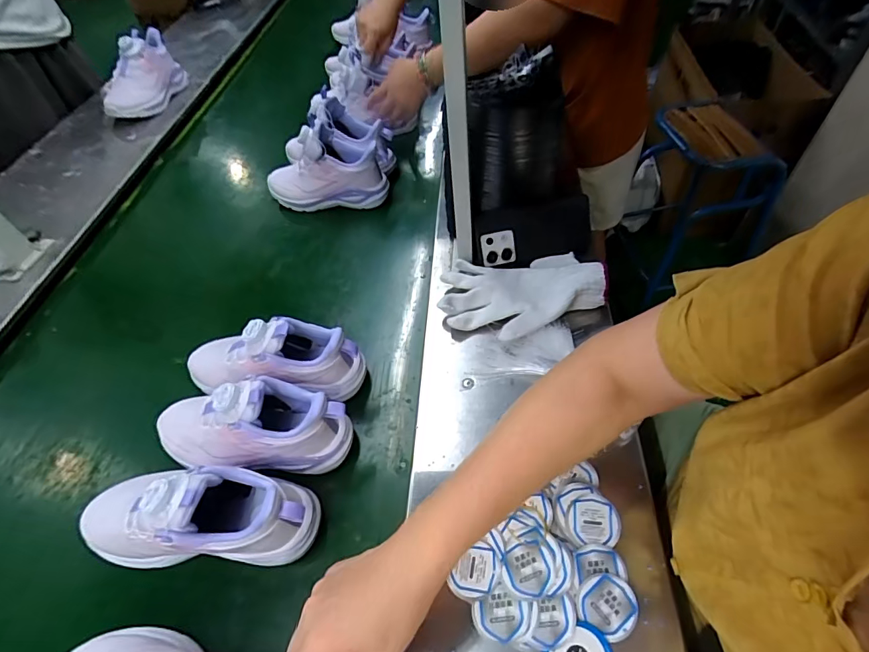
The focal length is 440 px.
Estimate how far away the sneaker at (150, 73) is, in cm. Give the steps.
Opposite edges: (149, 27), (149, 118)
True span across the line of sight ≈ 20.5 cm
Apparent span = 118 - 27 = 91 px
Distance from the camera = focal length * true span / apparent span = 440 * 20.5 / 91 = 99.1 cm
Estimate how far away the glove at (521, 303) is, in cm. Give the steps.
Opposite edges: (438, 304), (605, 294)
True span across the line of sight ≈ 21.6 cm
Apparent span = sqrt((605 - 438)^2 + (304 - 294)^2) = 167 px
Distance from the camera = focal length * true span / apparent span = 440 * 21.6 / 167 = 56.9 cm
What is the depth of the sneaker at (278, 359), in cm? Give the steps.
Opposite edges: (188, 358), (366, 369)
True span across the line of sight ≈ 20.9 cm
Apparent span = sqrt((366 - 188)^2 + (369 - 358)^2) = 178 px
Distance from the camera = focal length * true span / apparent span = 440 * 20.9 / 178 = 51.7 cm
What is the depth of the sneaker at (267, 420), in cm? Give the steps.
Opposite edges: (157, 418), (353, 430)
True span across the line of sight ≈ 20.8 cm
Apparent span = sqrt((353 - 157)^2 + (430 - 418)^2) = 196 px
Distance from the camera = focal length * true span / apparent span = 440 * 20.8 / 196 = 46.7 cm
